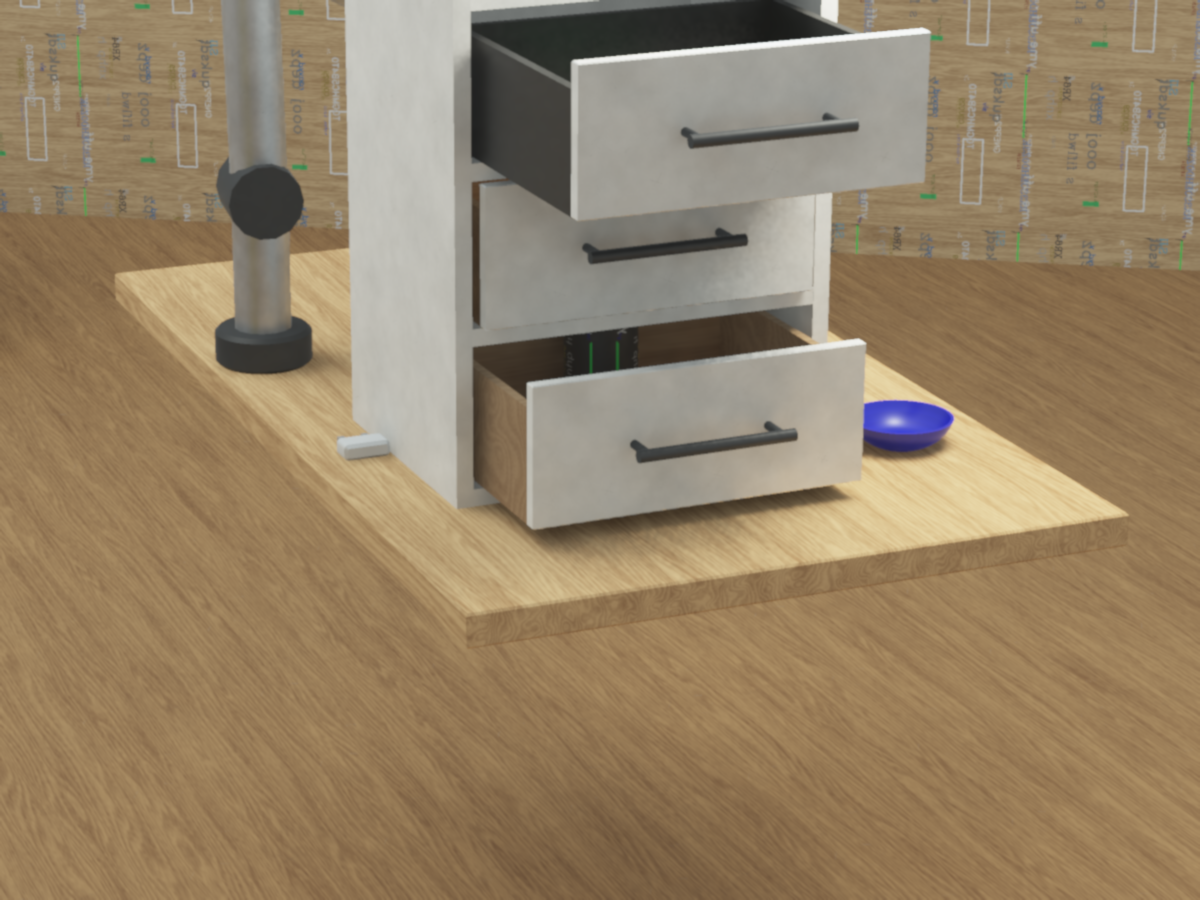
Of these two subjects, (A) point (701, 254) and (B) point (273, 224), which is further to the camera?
(B) point (273, 224)

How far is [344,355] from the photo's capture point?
3.24 metres

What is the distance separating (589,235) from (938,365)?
8.351ft

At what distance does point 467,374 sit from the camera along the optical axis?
280.3 centimetres

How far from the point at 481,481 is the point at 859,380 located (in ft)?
1.08

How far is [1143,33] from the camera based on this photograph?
223.51 inches

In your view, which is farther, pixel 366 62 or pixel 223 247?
pixel 223 247

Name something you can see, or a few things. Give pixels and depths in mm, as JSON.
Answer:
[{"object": "charger", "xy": [363, 446], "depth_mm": 2949}]

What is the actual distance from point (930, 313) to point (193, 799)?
2.13m

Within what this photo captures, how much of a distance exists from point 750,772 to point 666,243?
3.908 feet

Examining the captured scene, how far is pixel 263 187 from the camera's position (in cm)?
312.3

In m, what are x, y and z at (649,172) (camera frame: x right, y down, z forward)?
(0.038, -0.213, 2.590)

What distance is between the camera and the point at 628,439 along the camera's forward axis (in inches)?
108.54

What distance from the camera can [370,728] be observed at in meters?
3.96

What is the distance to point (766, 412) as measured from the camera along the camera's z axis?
9.197 feet

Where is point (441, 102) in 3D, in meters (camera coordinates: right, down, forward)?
(-0.129, -0.283, 2.747)

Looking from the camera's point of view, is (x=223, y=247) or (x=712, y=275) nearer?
(x=712, y=275)

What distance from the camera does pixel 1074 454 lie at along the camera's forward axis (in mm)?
4890
